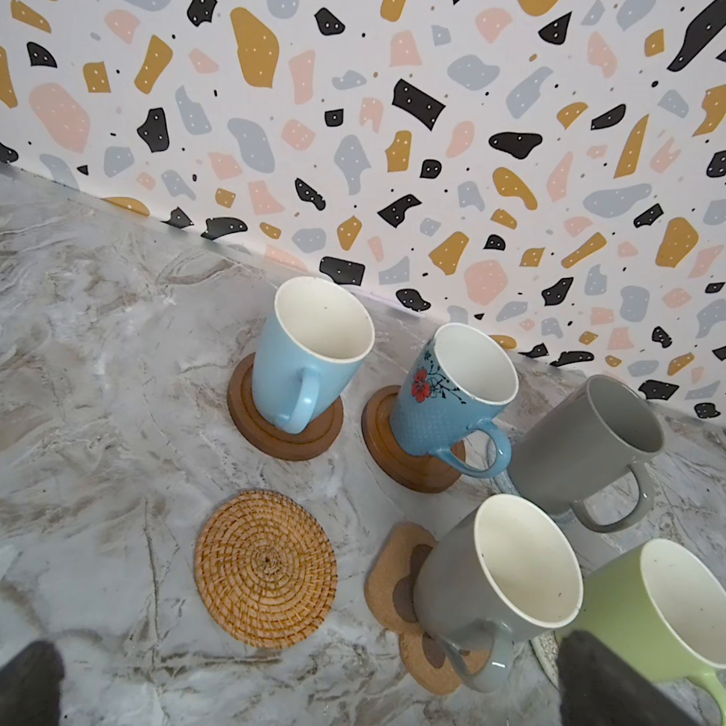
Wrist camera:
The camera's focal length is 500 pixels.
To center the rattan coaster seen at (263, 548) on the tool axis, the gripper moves 3.2 centimeters left and 18.4 centimeters down.
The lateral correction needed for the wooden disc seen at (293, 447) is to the left.
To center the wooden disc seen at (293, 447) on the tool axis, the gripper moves 1.1 centimeters left and 15.5 centimeters down.
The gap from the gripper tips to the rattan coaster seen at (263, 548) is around 28.6 centimeters.
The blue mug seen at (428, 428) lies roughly 35.3 centimeters from the fingertips.
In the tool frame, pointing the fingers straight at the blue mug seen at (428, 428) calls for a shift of 10.4 centimeters right and 14.5 centimeters down.
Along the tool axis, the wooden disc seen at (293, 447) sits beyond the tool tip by 29.3 centimeters.
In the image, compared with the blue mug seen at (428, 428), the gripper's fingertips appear lower.
